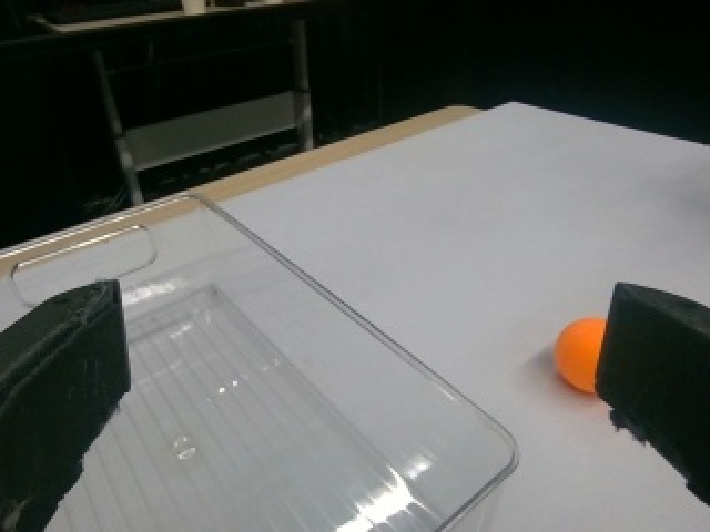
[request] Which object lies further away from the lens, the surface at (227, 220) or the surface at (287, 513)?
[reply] The surface at (227, 220).
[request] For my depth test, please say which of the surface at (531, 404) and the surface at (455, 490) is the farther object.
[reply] The surface at (531, 404).
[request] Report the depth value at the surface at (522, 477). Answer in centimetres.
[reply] 23.6 cm.
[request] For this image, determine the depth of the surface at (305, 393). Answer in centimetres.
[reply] 27.6 cm.
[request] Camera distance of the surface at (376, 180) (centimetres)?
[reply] 51.6 cm.
